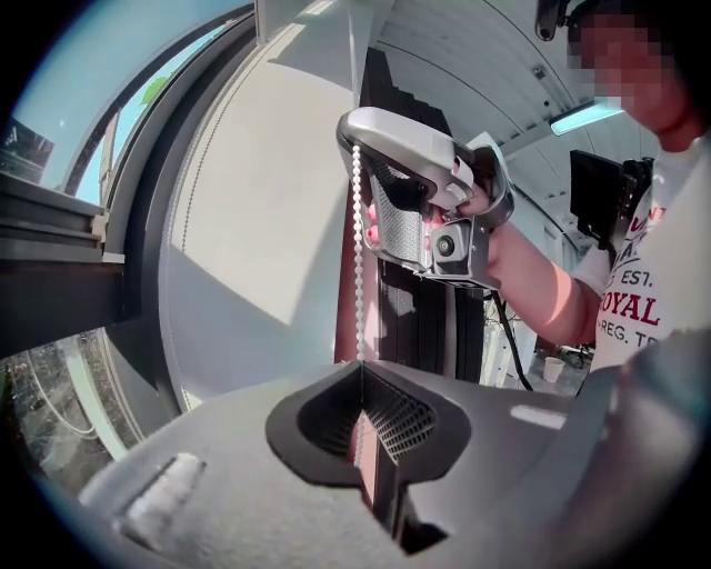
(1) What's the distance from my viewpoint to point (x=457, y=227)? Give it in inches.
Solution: around 4.6 in
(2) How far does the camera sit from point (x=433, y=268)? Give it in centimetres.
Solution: around 15.5 cm
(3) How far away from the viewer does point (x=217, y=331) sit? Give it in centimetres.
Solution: around 17.0 cm
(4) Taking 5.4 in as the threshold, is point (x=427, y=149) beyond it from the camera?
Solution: no
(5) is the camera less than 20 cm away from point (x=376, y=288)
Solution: no
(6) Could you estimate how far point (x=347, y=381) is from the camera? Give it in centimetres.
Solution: around 8.5 cm
